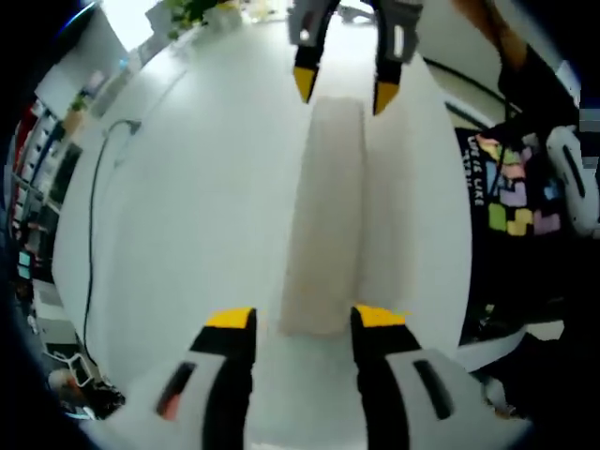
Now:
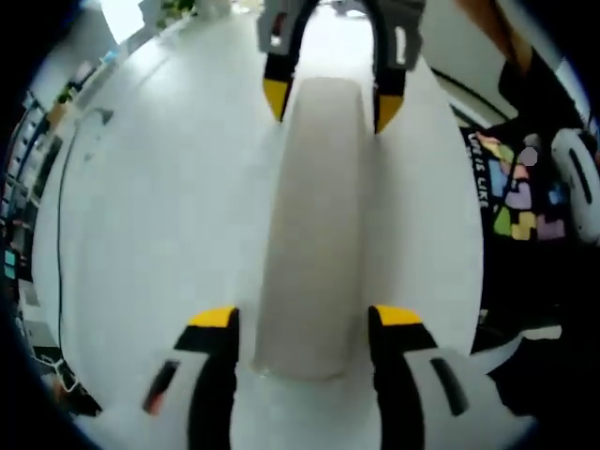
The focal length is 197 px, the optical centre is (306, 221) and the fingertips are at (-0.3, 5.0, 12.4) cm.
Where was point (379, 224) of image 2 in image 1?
[383, 222]
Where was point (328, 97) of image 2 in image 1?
[339, 114]
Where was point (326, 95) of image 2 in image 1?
[337, 112]
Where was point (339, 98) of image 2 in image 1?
[347, 112]
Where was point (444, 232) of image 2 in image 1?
[438, 230]
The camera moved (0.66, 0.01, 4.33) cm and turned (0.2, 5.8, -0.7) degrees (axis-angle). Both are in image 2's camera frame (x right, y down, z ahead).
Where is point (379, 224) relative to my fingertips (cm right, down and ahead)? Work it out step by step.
Same point in image 1: (383, 222)
Lens distortion: too large to triangulate
Estimated depth ~ 13.5 cm
Right of the camera ~ 5.3 cm
Down from the camera ~ 0.2 cm
Offset = (right, down, depth) - fingertips = (5.3, 0.2, 13.5) - (-0.3, 5.0, 12.4) = (5.6, -4.8, 1.1) cm
Would closing now pinch that exact spot? no
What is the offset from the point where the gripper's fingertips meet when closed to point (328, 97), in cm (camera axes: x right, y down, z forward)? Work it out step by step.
Same point in image 1: (339, 114)
Lens distortion: too large to triangulate
Estimated depth ~ 13.1 cm
Right of the camera ~ 1.8 cm
Down from the camera ~ -9.7 cm
Offset = (right, down, depth) - fingertips = (1.8, -9.7, 13.1) - (-0.3, 5.0, 12.4) = (2.1, -14.7, 0.7) cm
Would closing now pinch that exact spot? no
